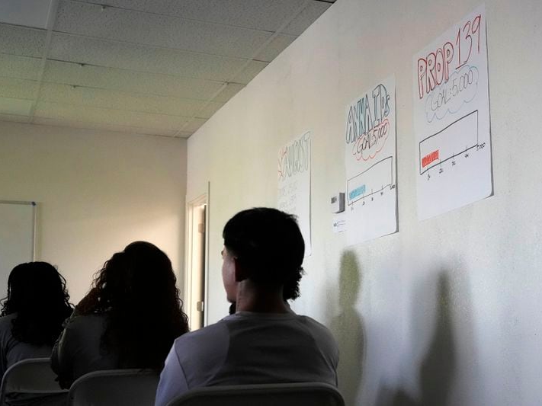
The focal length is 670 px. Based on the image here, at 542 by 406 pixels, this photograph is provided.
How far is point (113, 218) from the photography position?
5388 millimetres

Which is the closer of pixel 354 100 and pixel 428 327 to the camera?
pixel 428 327

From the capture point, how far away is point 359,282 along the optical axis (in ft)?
9.02

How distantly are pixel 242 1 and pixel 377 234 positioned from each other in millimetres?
1275

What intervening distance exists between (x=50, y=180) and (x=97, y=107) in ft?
2.71

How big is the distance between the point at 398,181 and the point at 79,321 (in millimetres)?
1238

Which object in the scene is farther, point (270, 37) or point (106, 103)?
point (106, 103)

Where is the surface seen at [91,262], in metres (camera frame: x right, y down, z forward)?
(-1.43, 0.47, 5.31)

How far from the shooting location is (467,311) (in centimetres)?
205

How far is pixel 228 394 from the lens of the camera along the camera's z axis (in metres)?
1.31

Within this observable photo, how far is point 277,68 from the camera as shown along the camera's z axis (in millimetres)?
3791

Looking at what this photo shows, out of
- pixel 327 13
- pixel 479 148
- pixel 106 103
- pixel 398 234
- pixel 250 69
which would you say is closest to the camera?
pixel 479 148

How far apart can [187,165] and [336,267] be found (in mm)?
2944

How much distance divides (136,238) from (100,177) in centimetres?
58

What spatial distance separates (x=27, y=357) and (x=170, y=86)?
2.08 meters

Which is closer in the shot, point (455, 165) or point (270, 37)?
point (455, 165)

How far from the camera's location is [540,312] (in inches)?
69.4

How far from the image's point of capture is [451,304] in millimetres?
2139

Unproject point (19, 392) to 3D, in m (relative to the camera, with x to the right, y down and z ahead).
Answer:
(-0.94, 0.71, 2.50)

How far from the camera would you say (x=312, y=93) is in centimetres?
332

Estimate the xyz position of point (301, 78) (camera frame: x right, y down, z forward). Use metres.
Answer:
(0.16, -0.65, 3.46)

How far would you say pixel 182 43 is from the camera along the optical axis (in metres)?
3.58

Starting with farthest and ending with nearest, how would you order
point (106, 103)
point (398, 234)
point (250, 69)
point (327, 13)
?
1. point (106, 103)
2. point (250, 69)
3. point (327, 13)
4. point (398, 234)
